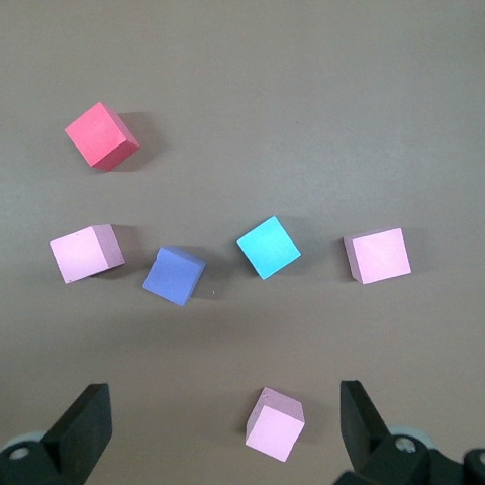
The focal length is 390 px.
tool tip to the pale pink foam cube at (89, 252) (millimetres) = 399
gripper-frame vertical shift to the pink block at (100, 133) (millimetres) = up: 160
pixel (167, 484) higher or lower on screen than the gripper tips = lower
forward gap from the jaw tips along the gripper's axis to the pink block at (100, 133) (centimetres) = 35.4
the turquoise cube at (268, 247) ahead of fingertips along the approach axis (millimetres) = 338
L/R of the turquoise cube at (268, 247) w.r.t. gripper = right
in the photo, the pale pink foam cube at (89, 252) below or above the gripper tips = above
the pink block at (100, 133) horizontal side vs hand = left
